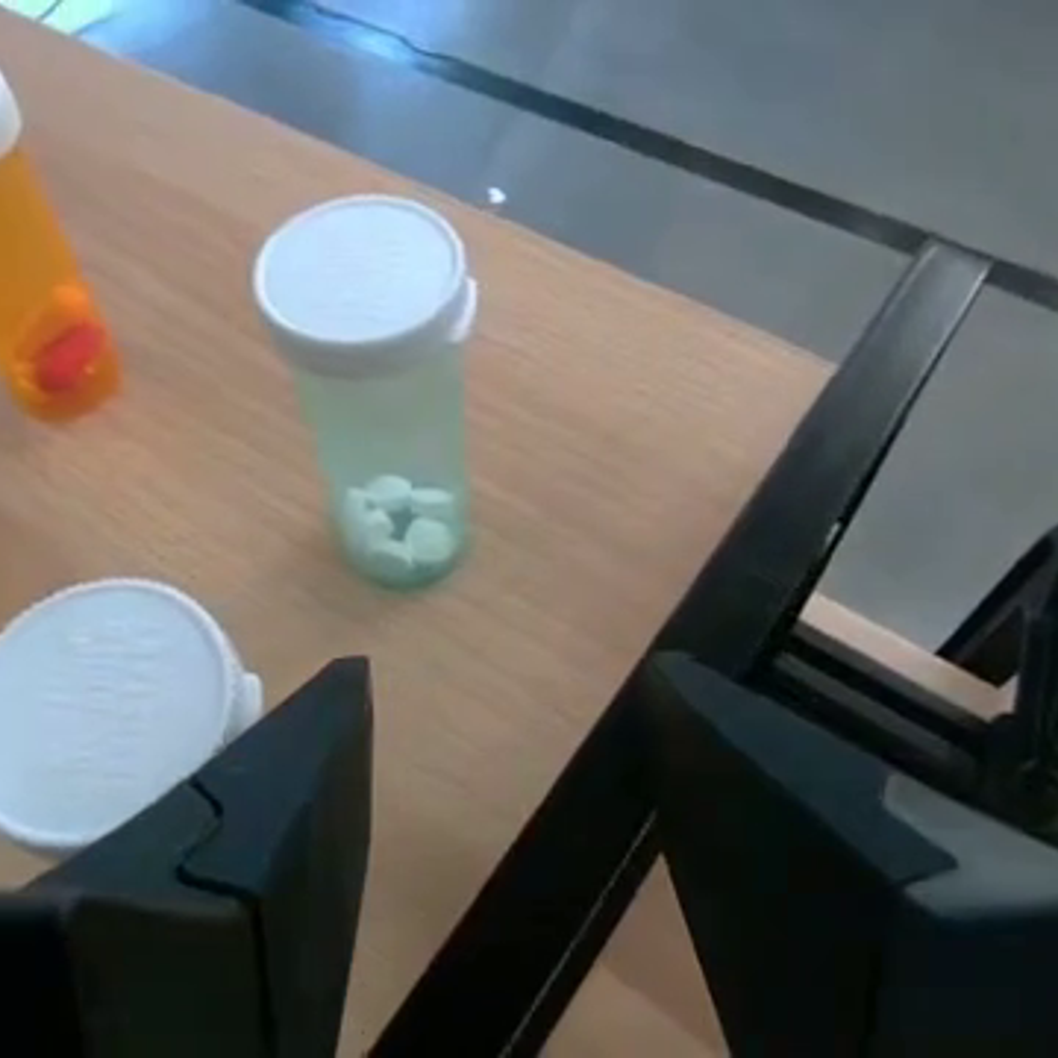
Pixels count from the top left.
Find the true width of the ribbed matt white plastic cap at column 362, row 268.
2.5 cm
